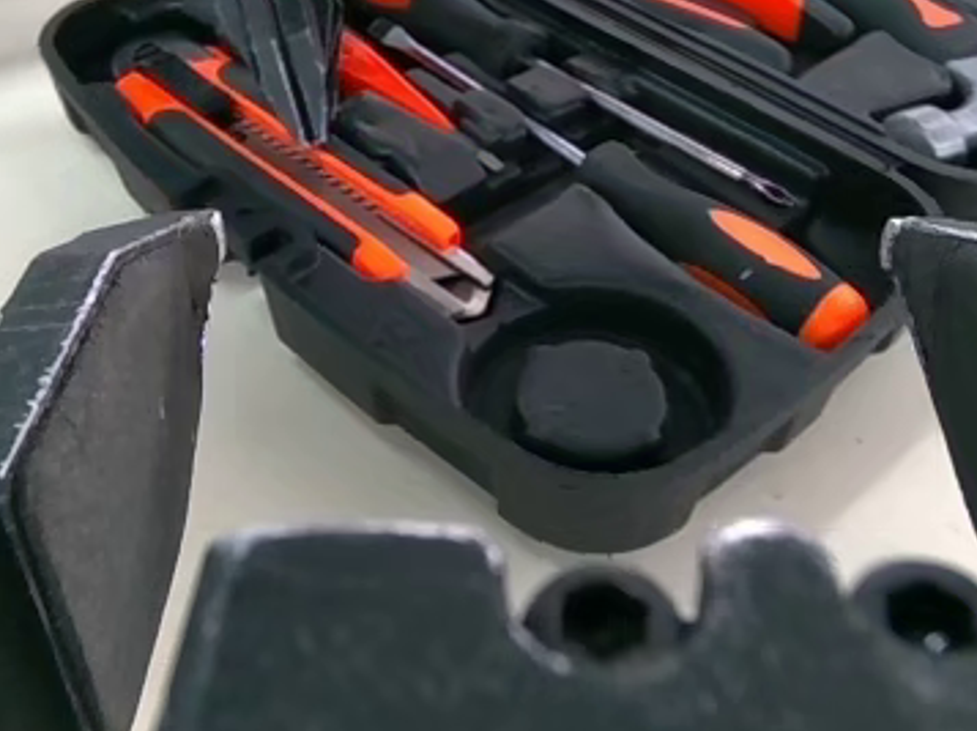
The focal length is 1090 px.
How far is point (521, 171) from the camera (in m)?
0.30
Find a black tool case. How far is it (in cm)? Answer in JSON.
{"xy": [611, 387], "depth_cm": 23.2}
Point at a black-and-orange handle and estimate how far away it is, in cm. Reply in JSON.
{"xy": [737, 255], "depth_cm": 25.8}
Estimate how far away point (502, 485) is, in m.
0.21
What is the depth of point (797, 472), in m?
0.24
